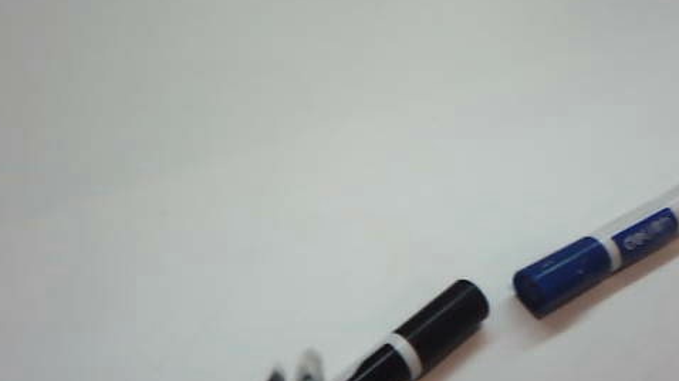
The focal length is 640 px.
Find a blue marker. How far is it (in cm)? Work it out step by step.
Position in the image: (576, 267)
Opposite edges: (650, 202), (670, 239)
Apparent span = sqrt((670 - 650)^2 + (239 - 202)^2) = 42 px
Actual span ≈ 1.5 cm
Distance = focal length * actual span / apparent span = 640 * 1.5 / 42 = 22.9 cm
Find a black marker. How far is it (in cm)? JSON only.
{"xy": [452, 316], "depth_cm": 20.4}
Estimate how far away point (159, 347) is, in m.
0.208
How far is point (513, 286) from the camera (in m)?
0.221
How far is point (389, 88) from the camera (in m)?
0.306
